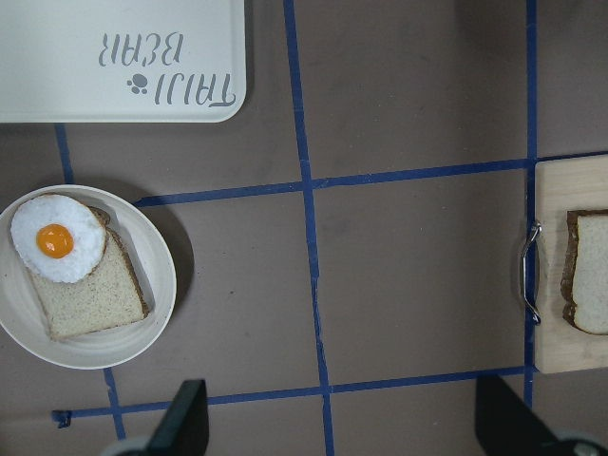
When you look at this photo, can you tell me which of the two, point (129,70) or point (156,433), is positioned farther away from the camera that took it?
point (129,70)

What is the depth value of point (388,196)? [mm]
465

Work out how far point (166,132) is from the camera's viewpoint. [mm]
450

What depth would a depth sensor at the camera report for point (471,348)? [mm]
502

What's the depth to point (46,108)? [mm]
443

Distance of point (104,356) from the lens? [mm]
483

